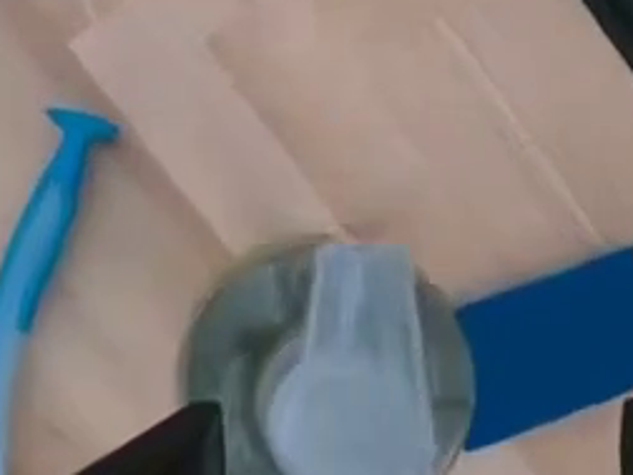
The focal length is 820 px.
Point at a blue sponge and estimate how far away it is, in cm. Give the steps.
Pixel: (563, 333)
Edges: (528, 285), (573, 410)
Size in pixels = √((573 − 528)² + (410 − 285)²) = 133 px
Actual size ≈ 6.0 cm
Distance from the camera = focal length × actual size / size in pixels = 820 × 6.0 / 133 = 37.0 cm
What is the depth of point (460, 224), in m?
0.368
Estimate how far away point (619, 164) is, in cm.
37.6
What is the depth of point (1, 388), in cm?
33.0
